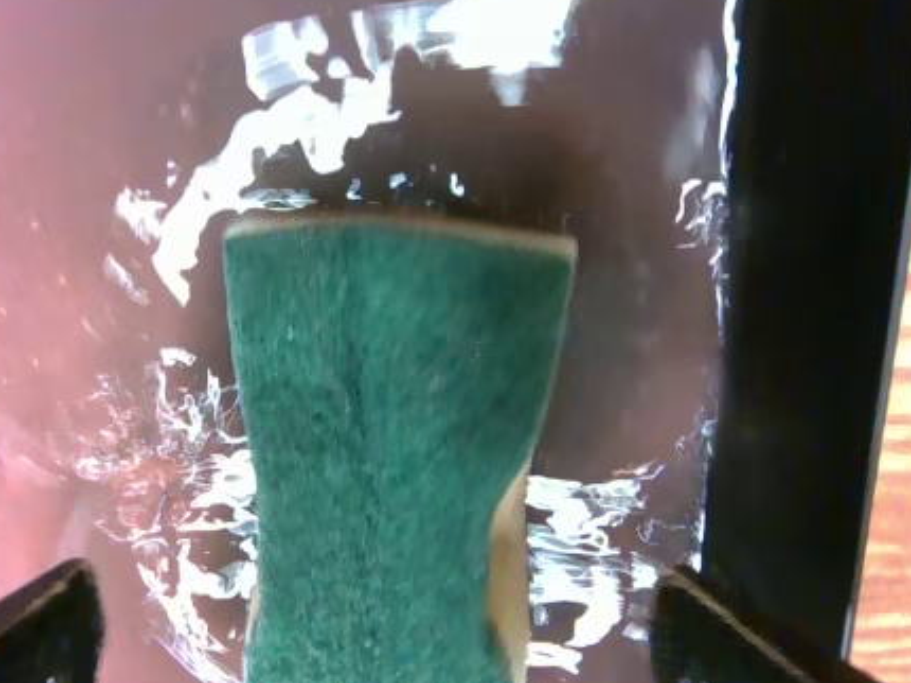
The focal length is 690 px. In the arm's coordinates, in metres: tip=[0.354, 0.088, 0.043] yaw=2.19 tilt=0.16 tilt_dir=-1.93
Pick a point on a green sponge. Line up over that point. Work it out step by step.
Green sponge: pixel (395, 310)
Where the gripper would land: (384, 518)
Gap right in the picture ≈ 0.001 m
Gap up in the picture ≈ 0.036 m
Picture right, in the arm's axes = (cos(yaw), sin(yaw)) = (cos(2.19), sin(2.19)) = (-0.580, 0.814)
Picture up, in the arm's axes = (-sin(yaw), cos(yaw)) = (-0.814, -0.580)
Move = gap right · picture right + gap up · picture up = 0.001 · (-0.580, 0.814) + 0.036 · (-0.814, -0.580) = (-0.030, -0.020) m
Target = tip + move = (0.354, 0.088) + (-0.030, -0.020) = (0.324, 0.068) m
Length of the move = √((-0.030)² + (-0.020)²) = 0.036 m
Lined up to begin with (within 0.02 m)? 0.036 ≥ 0.02, so no
